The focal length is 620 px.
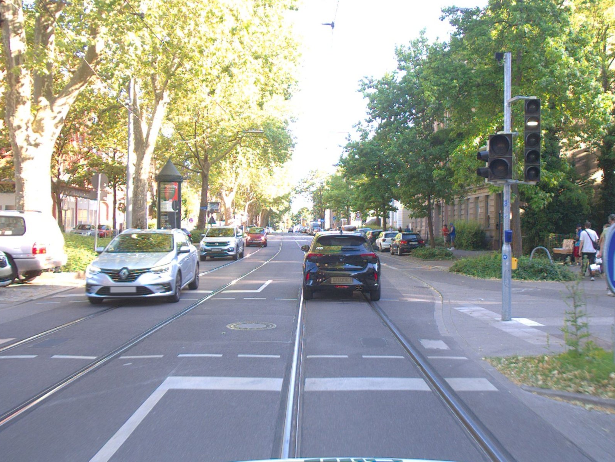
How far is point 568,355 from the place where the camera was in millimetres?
6696

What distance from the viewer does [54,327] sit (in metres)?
9.44

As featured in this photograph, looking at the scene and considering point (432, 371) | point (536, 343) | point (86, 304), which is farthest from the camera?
point (86, 304)

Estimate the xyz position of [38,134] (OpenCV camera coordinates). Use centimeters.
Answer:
(-855, -290, 1990)

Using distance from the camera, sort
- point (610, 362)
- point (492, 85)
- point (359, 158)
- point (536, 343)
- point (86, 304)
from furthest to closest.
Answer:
point (359, 158) → point (492, 85) → point (86, 304) → point (536, 343) → point (610, 362)

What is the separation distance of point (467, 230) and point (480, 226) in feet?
4.09

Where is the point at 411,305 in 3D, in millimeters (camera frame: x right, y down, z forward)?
(2105, 1421, 12465)

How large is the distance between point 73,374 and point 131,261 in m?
6.22

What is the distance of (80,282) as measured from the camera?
691 inches

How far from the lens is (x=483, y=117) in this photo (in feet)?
73.9

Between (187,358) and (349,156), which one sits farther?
(349,156)

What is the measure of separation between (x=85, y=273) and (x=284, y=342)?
12811mm

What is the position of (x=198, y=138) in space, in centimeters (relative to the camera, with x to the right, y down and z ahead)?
(-1065, -858, 6070)

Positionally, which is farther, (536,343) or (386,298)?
(386,298)

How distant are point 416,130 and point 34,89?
18328 millimetres

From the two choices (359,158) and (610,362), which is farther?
(359,158)

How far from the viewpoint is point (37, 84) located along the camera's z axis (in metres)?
20.5

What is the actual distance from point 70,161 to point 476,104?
3823cm

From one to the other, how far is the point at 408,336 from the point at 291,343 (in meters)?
1.76

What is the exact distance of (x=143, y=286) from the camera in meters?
12.3

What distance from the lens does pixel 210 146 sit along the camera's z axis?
2152 inches

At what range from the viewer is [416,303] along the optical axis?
1279 cm

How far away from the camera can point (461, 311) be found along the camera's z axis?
1179 cm
